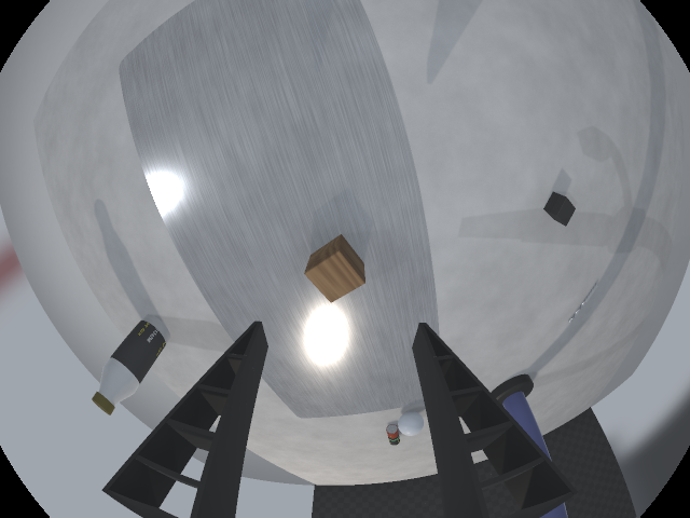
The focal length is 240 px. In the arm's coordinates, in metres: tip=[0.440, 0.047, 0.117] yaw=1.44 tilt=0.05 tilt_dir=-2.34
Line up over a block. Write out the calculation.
Block: pixel (335, 269)
Spot straight below the gripper: (345, 259)
Offset right in the image ~ -0.007 m
Offset up in the image ~ -0.009 m
Image right, in the arm's axes = (cos(yaw), sin(yaw)) = (cos(1.44), sin(1.44)) = (0.130, 0.991)
Image up, in the arm's axes = (-sin(yaw), cos(yaw)) = (-0.991, 0.130)
Move = offset right * image right + offset up * image up = -0.007 * (0.130, 0.991) + (-0.009) * (-0.991, 0.130) = (0.008, -0.008) m
New position = tip + move = (0.440, 0.047) + (0.008, -0.008) = (0.448, 0.039) m
Distance to move = sqrt(0.008**2 + (-0.008)**2) = 0.011 m
Already lined up (within 0.02 m)? 0.011 < 0.02, so yes
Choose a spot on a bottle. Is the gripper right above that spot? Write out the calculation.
Bottle: pixel (130, 363)
Spot straight below the gripper: (345, 259)
Offset right in the image ~ -0.258 m
Offset up in the image ~ -0.126 m
Image right, in the arm's axes = (cos(yaw), sin(yaw)) = (cos(1.44), sin(1.44)) = (0.130, 0.991)
Image up, in the arm's axes = (-sin(yaw), cos(yaw)) = (-0.991, 0.130)
Move = offset right * image right + offset up * image up = -0.258 * (0.130, 0.991) + (-0.126) * (-0.991, 0.130) = (0.091, -0.272) m
New position = tip + move = (0.440, 0.047) + (0.091, -0.272) = (0.531, -0.225) m
Distance to move = sqrt(0.091**2 + (-0.272)**2) = 0.287 m
Lined up (within 0.02 m)? 0.287 >= 0.02, so no
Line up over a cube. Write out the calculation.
Cube: pixel (560, 208)
Spot straight below the gripper: (345, 259)
Offset right in the image ~ 0.198 m
Offset up in the image ~ 0.052 m
Image right, in the arm's axes = (cos(yaw), sin(yaw)) = (cos(1.44), sin(1.44)) = (0.130, 0.991)
Image up, in the arm's axes = (-sin(yaw), cos(yaw)) = (-0.991, 0.130)
Move = offset right * image right + offset up * image up = 0.198 * (0.130, 0.991) + 0.052 * (-0.991, 0.130) = (-0.026, 0.203) m
New position = tip + move = (0.440, 0.047) + (-0.026, 0.203) = (0.414, 0.250) m
Distance to move = sqrt((-0.026)**2 + 0.203**2) = 0.205 m
Already lined up (within 0.02 m)? 0.205 >= 0.02, so no
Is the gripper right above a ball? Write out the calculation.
Ball: pixel (411, 423)
Spot straight below the gripper: (345, 259)
Offset right in the image ~ 0.107 m
Offset up in the image ~ -0.284 m
Image right, in the arm's axes = (cos(yaw), sin(yaw)) = (cos(1.44), sin(1.44)) = (0.130, 0.991)
Image up, in the arm's axes = (-sin(yaw), cos(yaw)) = (-0.991, 0.130)
Move = offset right * image right + offset up * image up = 0.107 * (0.130, 0.991) + (-0.284) * (-0.991, 0.130) = (0.295, 0.069) m
New position = tip + move = (0.440, 0.047) + (0.295, 0.069) = (0.735, 0.116) m
Distance to move = sqrt(0.295**2 + 0.069**2) = 0.303 m
Lined up (within 0.02 m)? 0.303 >= 0.02, so no
